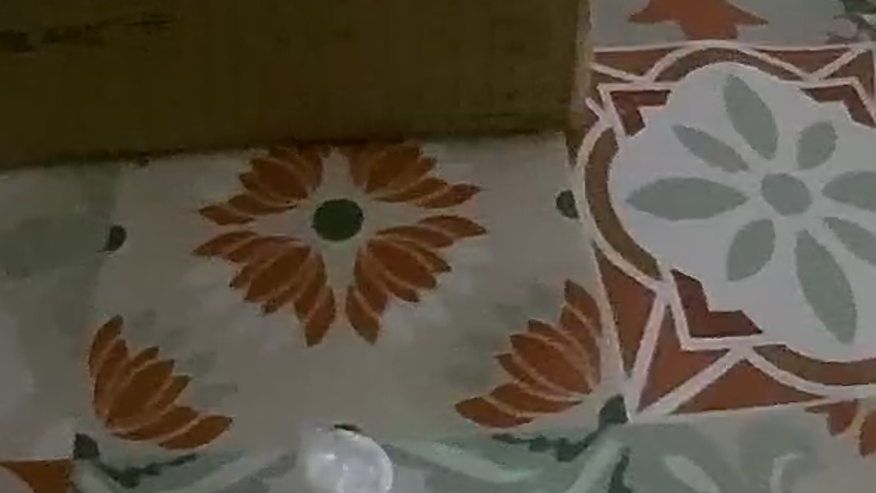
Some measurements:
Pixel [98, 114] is 16 mm above the table.
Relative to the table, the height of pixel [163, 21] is 37 mm.
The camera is 128 mm above the table.
